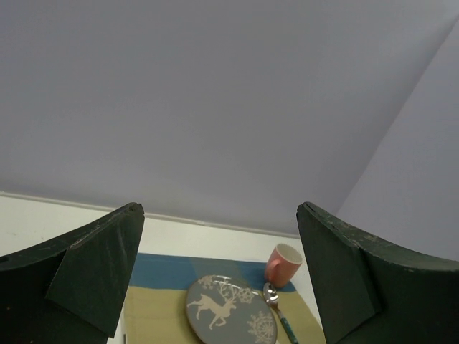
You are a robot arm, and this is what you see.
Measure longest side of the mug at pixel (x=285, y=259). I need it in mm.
111 mm, roughly.
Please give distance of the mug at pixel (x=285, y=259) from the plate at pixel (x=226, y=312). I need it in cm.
About 19.9 cm.
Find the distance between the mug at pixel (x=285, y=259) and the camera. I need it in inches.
That's 28.1 in.
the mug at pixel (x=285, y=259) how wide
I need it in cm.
I'd estimate 7.6 cm.
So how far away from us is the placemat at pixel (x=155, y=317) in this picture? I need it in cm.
Roughly 53.4 cm.
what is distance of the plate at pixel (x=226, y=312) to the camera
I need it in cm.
The depth is 61.1 cm.
